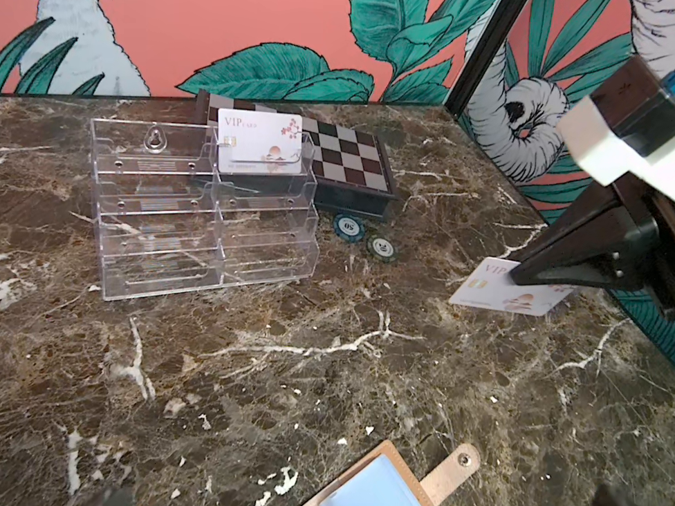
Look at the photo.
The camera is separated from the spot at pixel (326, 324) by 46.5 centimetres.
From the camera's viewpoint, the closer of the spot at pixel (643, 7) and the spot at pixel (33, 462) is the spot at pixel (33, 462).
Comparing how far the spot at pixel (459, 214) and the spot at pixel (335, 402) are from the camera, the farther is the spot at pixel (459, 214).
The Euclidean distance from the spot at pixel (25, 77) to the spot at pixel (335, 402) measures 48.5 centimetres.
Between the spot at pixel (320, 329) and the spot at pixel (326, 324), the distance is 1.0 centimetres.
The spot at pixel (320, 329) is at a depth of 45.8 centimetres.
